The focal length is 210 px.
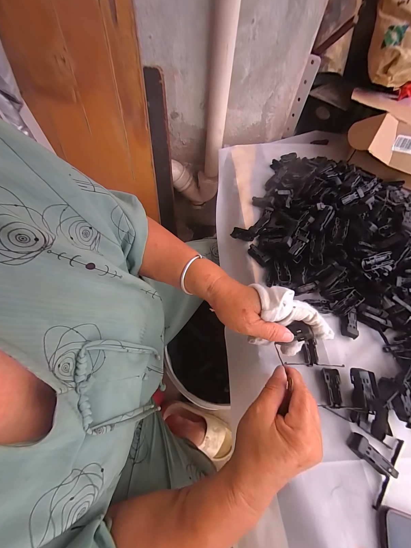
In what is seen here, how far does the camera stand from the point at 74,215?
0.211m

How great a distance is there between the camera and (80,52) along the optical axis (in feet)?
1.556

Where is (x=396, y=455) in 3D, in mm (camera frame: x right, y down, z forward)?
(236, 224, 263)

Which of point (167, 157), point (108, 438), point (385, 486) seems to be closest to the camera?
point (108, 438)

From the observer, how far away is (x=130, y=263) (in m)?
0.313

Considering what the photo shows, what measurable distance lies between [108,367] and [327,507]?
11.40 inches

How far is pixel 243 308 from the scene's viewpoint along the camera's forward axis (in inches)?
9.50

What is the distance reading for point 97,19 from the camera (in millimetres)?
441

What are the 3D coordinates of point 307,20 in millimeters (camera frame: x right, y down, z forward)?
(210, -518, 442)

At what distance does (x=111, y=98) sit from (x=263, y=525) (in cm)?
82.4

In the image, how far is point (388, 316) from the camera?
1.125 ft

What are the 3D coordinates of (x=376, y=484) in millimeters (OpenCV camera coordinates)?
(201, 247, 250)

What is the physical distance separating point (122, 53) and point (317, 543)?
856 mm

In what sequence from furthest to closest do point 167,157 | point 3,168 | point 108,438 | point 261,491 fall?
point 167,157, point 108,438, point 261,491, point 3,168

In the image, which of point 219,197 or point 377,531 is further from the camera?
point 219,197

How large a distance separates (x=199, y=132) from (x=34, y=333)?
2.276 ft

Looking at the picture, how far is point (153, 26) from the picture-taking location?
483 mm

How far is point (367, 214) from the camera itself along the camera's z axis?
39.1cm

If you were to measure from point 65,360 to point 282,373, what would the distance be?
219 mm

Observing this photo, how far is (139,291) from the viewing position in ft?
0.932

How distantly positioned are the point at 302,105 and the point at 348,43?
0.155 metres

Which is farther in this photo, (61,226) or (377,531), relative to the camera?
(377,531)

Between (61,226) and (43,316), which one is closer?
(43,316)
